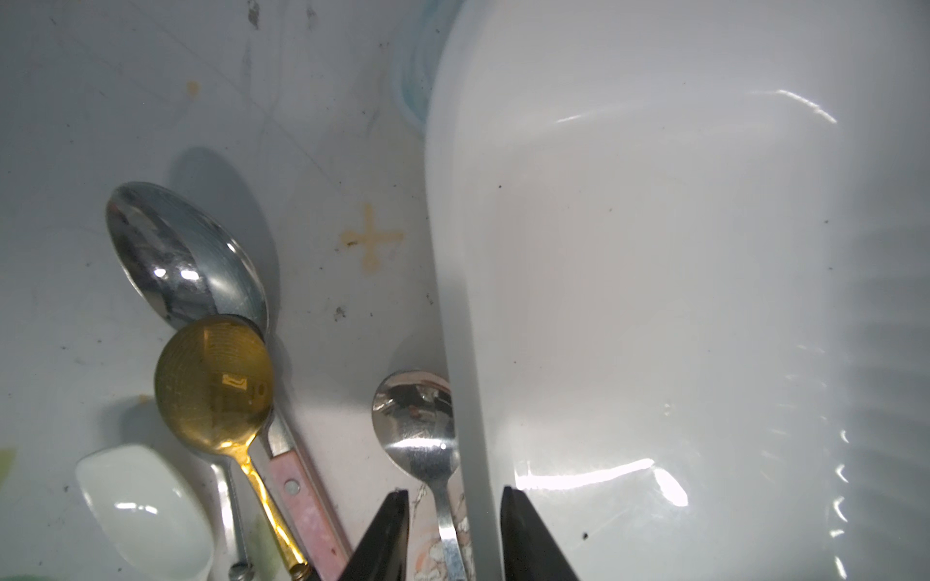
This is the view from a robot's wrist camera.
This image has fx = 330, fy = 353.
[request] how much to move the arm left or right and up or down so it lines up with the gold spoon near <214, 374>
[reply] 0.086 metres left / 0.015 metres up
[request] Work out how much the end effector should move sideways and vertically to point at the silver spoon near <411, 406>.
[reply] 0.015 metres left / 0.010 metres up
[request] What's the forward offset of the gold spoon near <214, 374> from the fingertips along the tool axis?
[reply] 0.030 metres
[request] In this picture, how far from the camera is the silver spoon near <411, 406>?
[reply] 0.109 metres
